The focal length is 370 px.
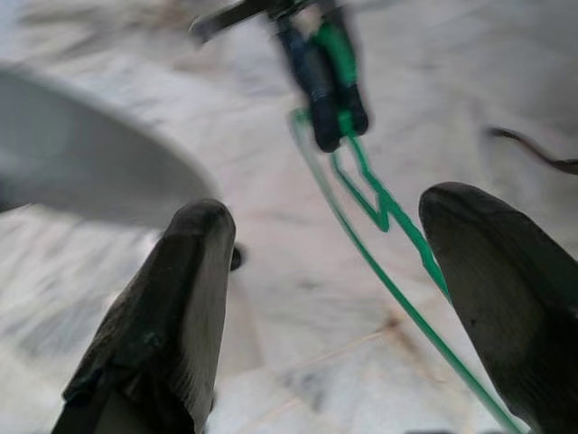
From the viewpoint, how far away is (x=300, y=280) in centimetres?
86.4

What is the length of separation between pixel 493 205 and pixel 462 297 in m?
0.02

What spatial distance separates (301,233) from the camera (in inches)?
35.33

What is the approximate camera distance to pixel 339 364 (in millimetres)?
800

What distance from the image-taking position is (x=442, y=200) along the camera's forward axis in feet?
0.29

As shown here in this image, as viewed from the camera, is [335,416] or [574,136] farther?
[574,136]

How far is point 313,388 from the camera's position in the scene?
0.78 m

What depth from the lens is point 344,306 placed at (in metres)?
0.85

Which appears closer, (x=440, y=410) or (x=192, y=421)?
(x=192, y=421)

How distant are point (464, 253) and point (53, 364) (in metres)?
0.96

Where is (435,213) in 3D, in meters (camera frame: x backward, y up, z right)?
(-0.092, -0.001, 0.037)

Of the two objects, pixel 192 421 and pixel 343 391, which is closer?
pixel 192 421

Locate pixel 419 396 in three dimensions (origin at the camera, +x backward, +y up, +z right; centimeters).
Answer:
(-78.5, -40.3, 28.3)

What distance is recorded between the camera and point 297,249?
2.907 ft

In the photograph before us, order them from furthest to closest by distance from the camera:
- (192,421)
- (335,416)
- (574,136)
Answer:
1. (574,136)
2. (335,416)
3. (192,421)

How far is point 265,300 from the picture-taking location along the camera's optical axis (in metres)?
0.84

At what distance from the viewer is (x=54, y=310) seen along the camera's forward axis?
0.82 m

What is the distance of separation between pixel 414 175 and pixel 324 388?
1.869 feet

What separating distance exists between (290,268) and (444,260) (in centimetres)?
79.2

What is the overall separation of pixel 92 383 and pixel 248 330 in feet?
2.60

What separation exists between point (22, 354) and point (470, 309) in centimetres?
99.2

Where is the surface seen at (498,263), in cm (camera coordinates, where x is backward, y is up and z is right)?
(-6.8, -1.0, 3.9)

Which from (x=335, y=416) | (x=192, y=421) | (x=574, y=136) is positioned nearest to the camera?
(x=192, y=421)
